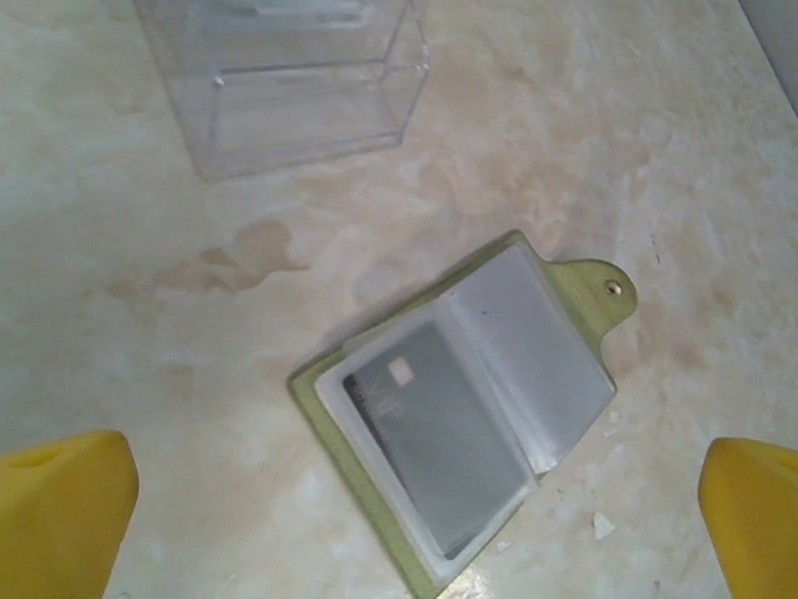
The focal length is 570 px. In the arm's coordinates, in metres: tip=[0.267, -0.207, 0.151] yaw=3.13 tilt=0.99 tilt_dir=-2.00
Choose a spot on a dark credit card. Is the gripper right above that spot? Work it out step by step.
Dark credit card: at (430, 433)
Where the gripper would land: (213, 485)
Gap right in the image ≈ 0.085 m
Gap up in the image ≈ 0.023 m
Image right, in the arm's axes = (cos(yaw), sin(yaw)) = (cos(3.13), sin(3.13)) = (-1.000, 0.012)
Image up, in the arm's axes = (-sin(yaw), cos(yaw)) = (-0.012, -1.000)
Move = gap right * image right + gap up * image up = 0.085 * (-1.000, 0.012) + 0.023 * (-0.012, -1.000) = (-0.085, -0.022) m
Target = tip + move = (0.267, -0.207) + (-0.085, -0.022) = (0.182, -0.229) m
Length of the move = sqrt((-0.085)^2 + (-0.022)^2) = 0.088 m
Lined up (within 0.02 m)? 0.088 >= 0.02, so no
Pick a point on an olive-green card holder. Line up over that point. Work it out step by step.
Olive-green card holder: at (574, 292)
Where the gripper would land: (213, 485)
Gap right in the image ≈ 0.184 m
Gap up in the image ≈ 0.106 m
Image right, in the arm's axes = (cos(yaw), sin(yaw)) = (cos(3.13), sin(3.13)) = (-1.000, 0.012)
Image up, in the arm's axes = (-sin(yaw), cos(yaw)) = (-0.012, -1.000)
Move = gap right * image right + gap up * image up = 0.184 * (-1.000, 0.012) + 0.106 * (-0.012, -1.000) = (-0.185, -0.104) m
Target = tip + move = (0.267, -0.207) + (-0.185, -0.104) = (0.082, -0.311) m
Length of the move = sqrt((-0.185)^2 + (-0.104)^2) = 0.212 m
Lined up before moving (within 0.02 m)? 0.212 >= 0.02, so no
